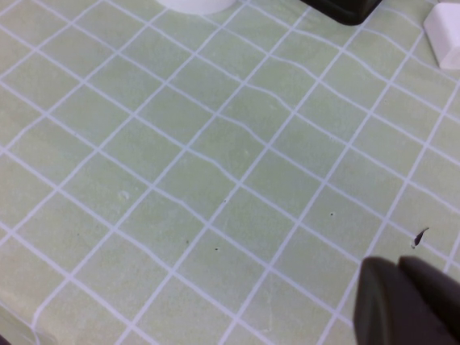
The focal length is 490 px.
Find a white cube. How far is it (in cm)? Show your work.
Position in the image: (442, 20)
Endpoints: (441, 2), (441, 68)
Size in the image = 68 - 2 = 66 px
Physical size ≈ 5.7 cm
Depth = focal length · physical size / size in the image = 490 · 5.7 / 66 = 42.3 cm
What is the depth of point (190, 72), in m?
0.385
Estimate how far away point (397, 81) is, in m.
0.406
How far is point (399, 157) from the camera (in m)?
0.366
